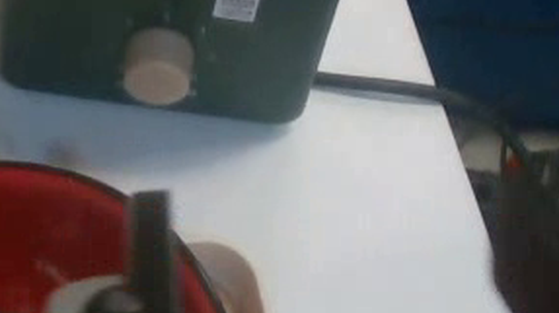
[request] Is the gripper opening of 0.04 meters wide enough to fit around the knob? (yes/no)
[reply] Yes
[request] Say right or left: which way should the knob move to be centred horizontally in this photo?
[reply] Right
